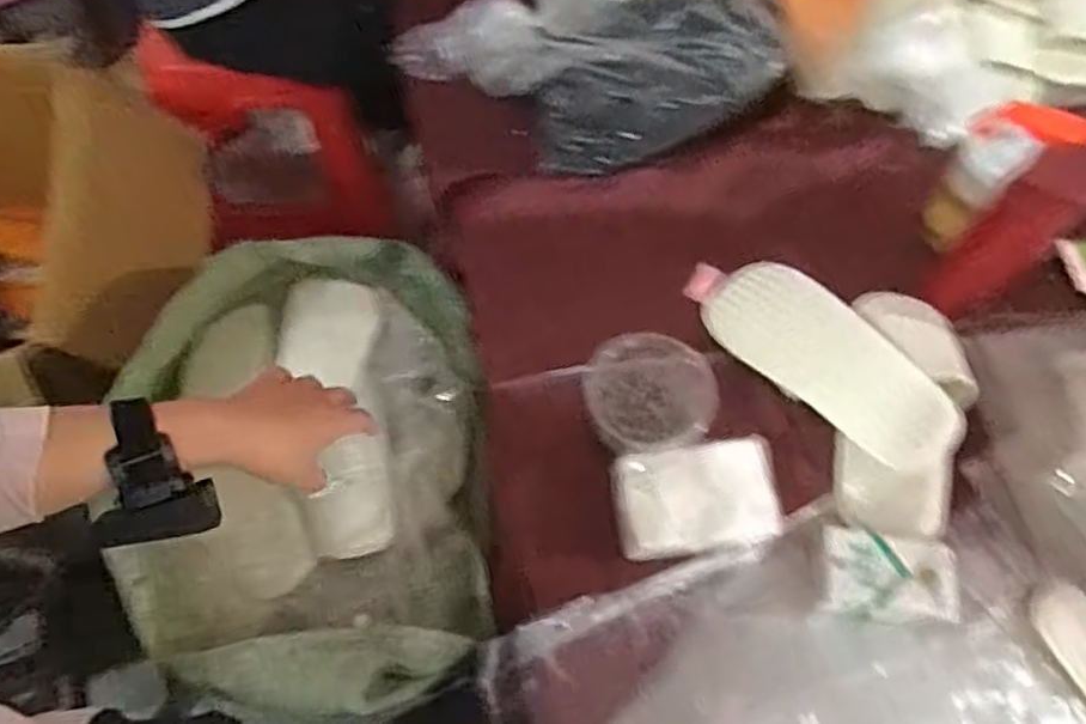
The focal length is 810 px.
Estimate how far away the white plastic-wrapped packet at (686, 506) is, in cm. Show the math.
Endpoints: (615, 511), (775, 486)
Physical size ≈ 14.5 cm
Apparent size = √((775 − 615)² + (511 − 486)²) = 162 px
Distance = focal length × physical size / apparent size = 810 × 14.5 / 162 = 72.5 cm
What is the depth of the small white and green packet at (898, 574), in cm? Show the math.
Endpoints: (821, 567), (959, 589)
Physical size ≈ 12.2 cm
Apparent size = √((959 − 821)² + (589 − 567)²) = 140 px
Distance = focal length × physical size / apparent size = 810 × 12.2 / 140 = 70.6 cm
